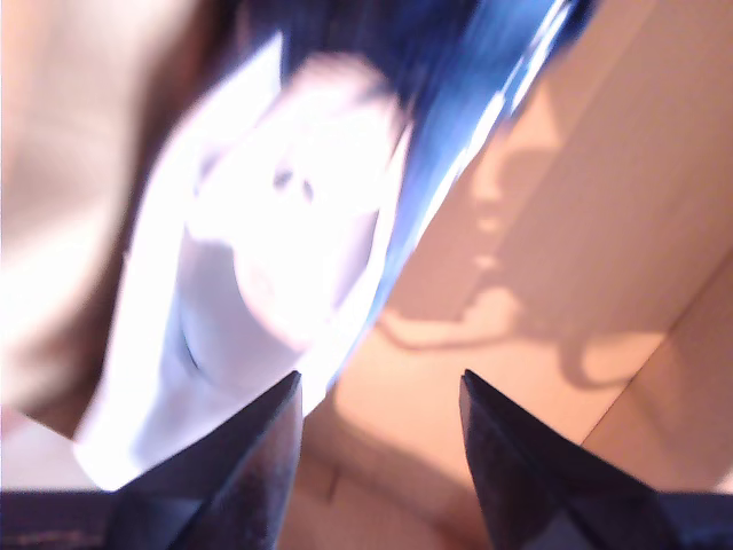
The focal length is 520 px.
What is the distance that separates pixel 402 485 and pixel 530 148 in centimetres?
17.1

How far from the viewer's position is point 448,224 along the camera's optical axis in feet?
0.760

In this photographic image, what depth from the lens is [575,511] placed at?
7.3 cm

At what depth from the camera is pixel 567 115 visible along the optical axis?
0.716 feet

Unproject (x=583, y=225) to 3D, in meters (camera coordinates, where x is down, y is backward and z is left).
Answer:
(-0.022, -0.227, -0.091)

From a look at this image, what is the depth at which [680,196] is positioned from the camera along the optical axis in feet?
0.729

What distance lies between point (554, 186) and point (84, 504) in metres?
0.211

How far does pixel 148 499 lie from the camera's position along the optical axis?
0.060 m

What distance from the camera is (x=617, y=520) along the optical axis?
0.063m

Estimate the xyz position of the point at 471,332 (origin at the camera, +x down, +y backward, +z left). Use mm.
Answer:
(27, -242, -45)

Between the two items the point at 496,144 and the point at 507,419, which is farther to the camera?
the point at 496,144

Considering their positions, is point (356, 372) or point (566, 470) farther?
point (356, 372)

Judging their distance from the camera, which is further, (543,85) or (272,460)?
(543,85)

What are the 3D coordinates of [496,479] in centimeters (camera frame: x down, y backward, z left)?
(4.1, -10.4, -2.4)

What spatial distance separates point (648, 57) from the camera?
21.1 cm

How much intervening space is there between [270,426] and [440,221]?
15.0 centimetres

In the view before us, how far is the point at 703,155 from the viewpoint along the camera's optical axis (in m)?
0.218

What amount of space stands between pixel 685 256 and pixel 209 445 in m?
0.217

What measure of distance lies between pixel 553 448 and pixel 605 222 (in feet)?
0.528

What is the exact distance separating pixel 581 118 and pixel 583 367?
111 millimetres

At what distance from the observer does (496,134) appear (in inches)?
8.75
